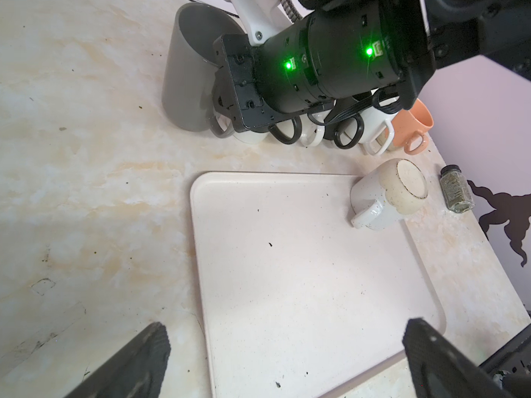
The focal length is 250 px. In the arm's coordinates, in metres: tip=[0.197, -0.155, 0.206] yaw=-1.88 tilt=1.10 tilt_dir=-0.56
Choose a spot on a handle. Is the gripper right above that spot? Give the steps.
Handle: at (363, 219)
Going straight down, the gripper lands at: (192, 360)
Offset right in the image ~ 0.218 m
Offset up in the image ~ 0.176 m
Image right, in the arm's axes = (cos(yaw), sin(yaw)) = (cos(-1.88), sin(-1.88)) = (-0.304, -0.953)
Image up, in the arm's axes = (-sin(yaw), cos(yaw)) = (0.953, -0.304)
Move = offset right * image right + offset up * image up = 0.218 * (-0.304, -0.953) + 0.176 * (0.953, -0.304) = (0.101, -0.261) m
Target = tip + move = (0.197, -0.155) + (0.101, -0.261) = (0.298, -0.416) m
Length of the move = sqrt(0.101**2 + (-0.261)**2) = 0.280 m
Lined up (within 0.02 m)? 0.280 >= 0.02, so no
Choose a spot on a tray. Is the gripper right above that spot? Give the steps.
Tray: at (315, 290)
Going straight down, the gripper lands at: (192, 360)
Offset right in the image ~ 0.144 m
Offset up in the image ~ 0.075 m
Image right, in the arm's axes = (cos(yaw), sin(yaw)) = (cos(-1.88), sin(-1.88)) = (-0.304, -0.953)
Image up, in the arm's axes = (-sin(yaw), cos(yaw)) = (0.953, -0.304)
Move = offset right * image right + offset up * image up = 0.144 * (-0.304, -0.953) + 0.075 * (0.953, -0.304) = (0.028, -0.160) m
Target = tip + move = (0.197, -0.155) + (0.028, -0.160) = (0.225, -0.315) m
Length of the move = sqrt(0.028**2 + (-0.160)**2) = 0.162 m
Lined up (within 0.02 m)? 0.162 >= 0.02, so no
